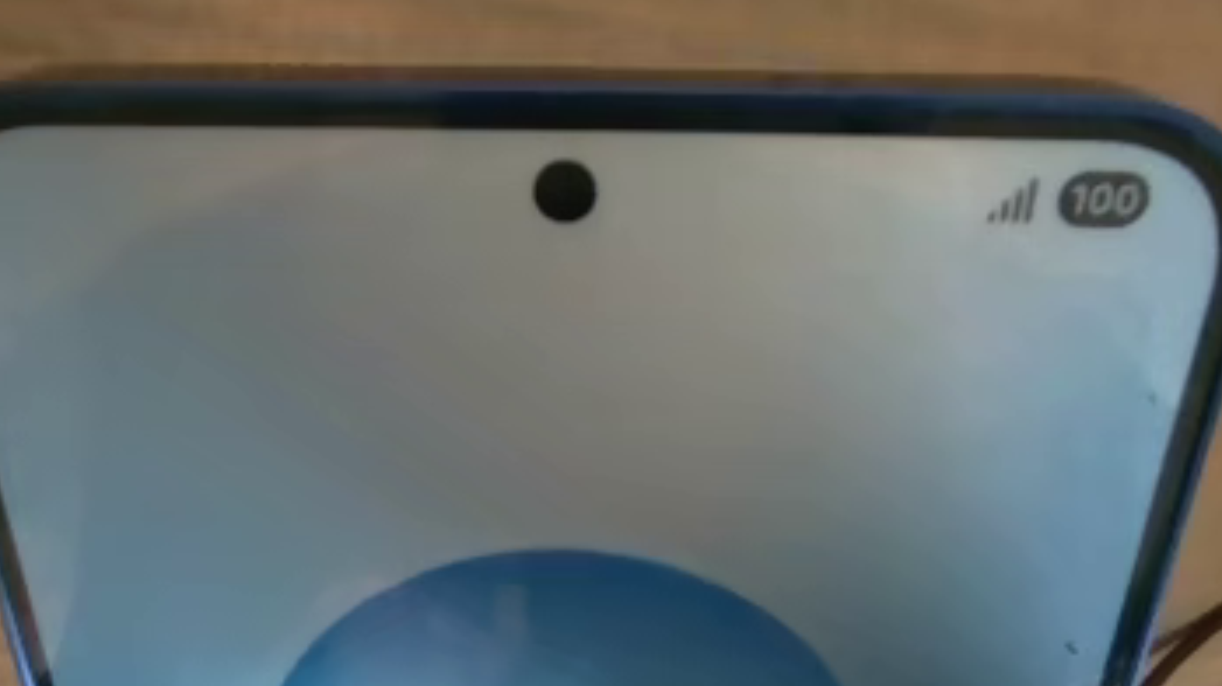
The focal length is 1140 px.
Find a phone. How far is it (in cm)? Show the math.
Pixel: (579, 435)
Edges: (1, 596), (1157, 596)
Span in pixels = 1157 − 1 = 1156 px
Physical span ≈ 7.6 cm
Depth = focal length × physical span / span in pixels = 1140 × 7.6 / 1156 = 7.5 cm
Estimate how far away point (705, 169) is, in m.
0.061
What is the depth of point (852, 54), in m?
0.188
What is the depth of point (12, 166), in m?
0.062
